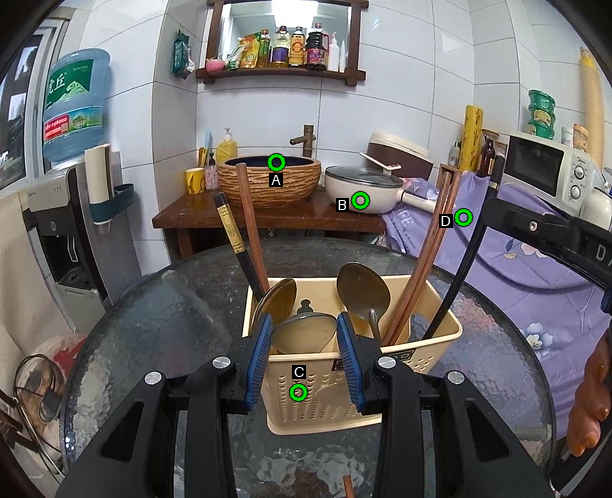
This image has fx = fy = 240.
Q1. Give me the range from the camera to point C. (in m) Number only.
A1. 0.138

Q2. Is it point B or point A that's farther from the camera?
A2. point A

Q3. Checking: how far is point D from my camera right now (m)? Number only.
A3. 0.692

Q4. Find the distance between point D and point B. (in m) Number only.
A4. 0.394

